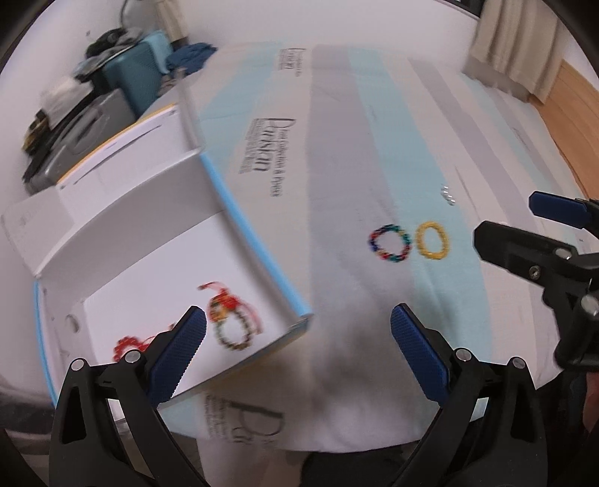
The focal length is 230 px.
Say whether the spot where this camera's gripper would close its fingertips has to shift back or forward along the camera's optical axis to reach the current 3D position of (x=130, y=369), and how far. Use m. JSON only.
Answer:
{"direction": "back", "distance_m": 0.075}

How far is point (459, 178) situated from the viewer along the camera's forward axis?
0.397 metres

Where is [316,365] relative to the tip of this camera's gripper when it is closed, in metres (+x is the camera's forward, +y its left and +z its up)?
(0.116, -0.023, -0.106)

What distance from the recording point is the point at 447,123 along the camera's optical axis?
20.40 inches

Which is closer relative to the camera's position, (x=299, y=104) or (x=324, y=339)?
(x=324, y=339)

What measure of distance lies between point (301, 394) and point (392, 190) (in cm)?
34.9

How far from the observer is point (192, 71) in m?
0.695

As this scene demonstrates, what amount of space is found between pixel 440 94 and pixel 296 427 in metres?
1.051

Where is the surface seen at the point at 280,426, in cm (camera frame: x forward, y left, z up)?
(21.5, 2.0, -21.7)

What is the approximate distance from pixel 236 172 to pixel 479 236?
395 mm

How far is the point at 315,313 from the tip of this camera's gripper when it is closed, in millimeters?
155

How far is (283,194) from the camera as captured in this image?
367mm

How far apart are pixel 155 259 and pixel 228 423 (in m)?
0.258

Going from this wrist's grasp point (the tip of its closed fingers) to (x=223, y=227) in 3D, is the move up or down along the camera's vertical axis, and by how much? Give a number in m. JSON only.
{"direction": "up", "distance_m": 0.063}

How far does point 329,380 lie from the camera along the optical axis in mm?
238

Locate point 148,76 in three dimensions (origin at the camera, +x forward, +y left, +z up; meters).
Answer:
(0.586, 0.598, 0.680)

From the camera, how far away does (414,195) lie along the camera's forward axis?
14.52 inches

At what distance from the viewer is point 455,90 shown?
2.074ft

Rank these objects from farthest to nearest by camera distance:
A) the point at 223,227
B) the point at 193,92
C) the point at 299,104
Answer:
the point at 193,92 → the point at 299,104 → the point at 223,227

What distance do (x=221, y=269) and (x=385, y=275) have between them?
226 millimetres

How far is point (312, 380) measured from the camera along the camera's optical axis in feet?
0.782

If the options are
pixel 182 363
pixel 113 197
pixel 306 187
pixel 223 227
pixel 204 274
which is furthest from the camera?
pixel 306 187

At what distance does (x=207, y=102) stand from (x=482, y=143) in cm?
85.0

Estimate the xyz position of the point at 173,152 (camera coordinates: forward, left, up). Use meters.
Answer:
(0.409, 0.261, 0.199)

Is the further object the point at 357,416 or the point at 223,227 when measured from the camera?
the point at 223,227

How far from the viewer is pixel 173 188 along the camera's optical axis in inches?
10.34

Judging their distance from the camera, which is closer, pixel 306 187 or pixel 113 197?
pixel 113 197
